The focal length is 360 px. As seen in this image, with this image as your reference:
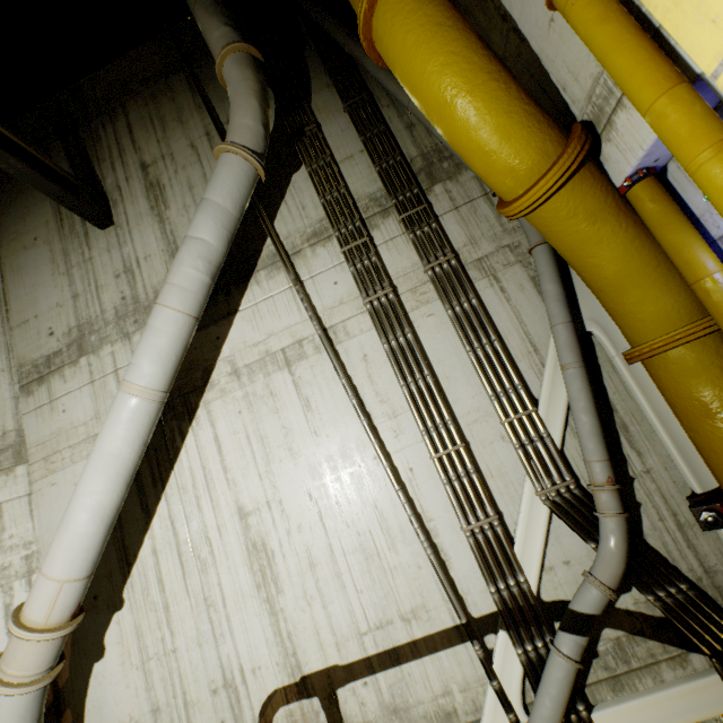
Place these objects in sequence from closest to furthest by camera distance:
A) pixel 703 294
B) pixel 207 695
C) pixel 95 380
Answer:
pixel 703 294, pixel 207 695, pixel 95 380

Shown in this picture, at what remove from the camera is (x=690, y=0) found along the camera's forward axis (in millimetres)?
2232

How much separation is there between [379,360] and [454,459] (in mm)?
1535

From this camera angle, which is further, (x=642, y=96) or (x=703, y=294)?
(x=703, y=294)

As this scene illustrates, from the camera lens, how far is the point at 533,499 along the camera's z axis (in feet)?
13.1

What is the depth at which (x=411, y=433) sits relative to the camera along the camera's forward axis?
4504 millimetres

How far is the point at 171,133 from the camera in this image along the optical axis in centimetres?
630

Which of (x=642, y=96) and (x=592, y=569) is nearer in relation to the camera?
(x=642, y=96)

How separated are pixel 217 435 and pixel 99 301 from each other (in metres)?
3.14

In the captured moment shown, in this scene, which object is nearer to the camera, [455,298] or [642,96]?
[642,96]

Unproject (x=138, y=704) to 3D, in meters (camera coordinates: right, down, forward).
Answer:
(-2.77, 4.26, 4.49)

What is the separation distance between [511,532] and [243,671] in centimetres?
359

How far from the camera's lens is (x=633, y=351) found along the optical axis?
3.63 meters

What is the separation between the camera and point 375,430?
4.60 metres

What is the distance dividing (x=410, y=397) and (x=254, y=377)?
220cm

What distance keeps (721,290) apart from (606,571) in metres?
2.74

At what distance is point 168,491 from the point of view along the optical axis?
4977mm

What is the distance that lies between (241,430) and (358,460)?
5.52ft

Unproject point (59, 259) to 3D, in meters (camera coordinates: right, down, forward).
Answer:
(-5.21, -1.76, 6.23)

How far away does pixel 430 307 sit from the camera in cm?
478

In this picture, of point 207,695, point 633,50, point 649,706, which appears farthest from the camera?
point 207,695

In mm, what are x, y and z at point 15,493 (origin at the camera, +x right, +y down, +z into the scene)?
(-5096, 1937, 5320)

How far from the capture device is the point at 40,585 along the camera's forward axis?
12.1ft
